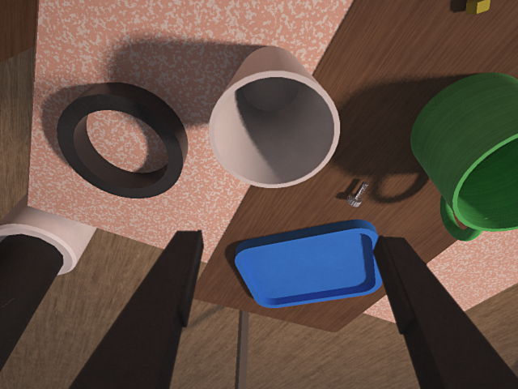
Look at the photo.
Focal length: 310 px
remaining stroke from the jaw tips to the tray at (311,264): 0.17 m.
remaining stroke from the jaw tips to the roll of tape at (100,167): 0.15 m.
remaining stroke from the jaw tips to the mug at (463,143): 0.11 m.
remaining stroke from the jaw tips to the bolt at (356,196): 0.16 m.
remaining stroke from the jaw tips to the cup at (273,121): 0.15 m.
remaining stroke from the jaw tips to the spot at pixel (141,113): 0.14 m.
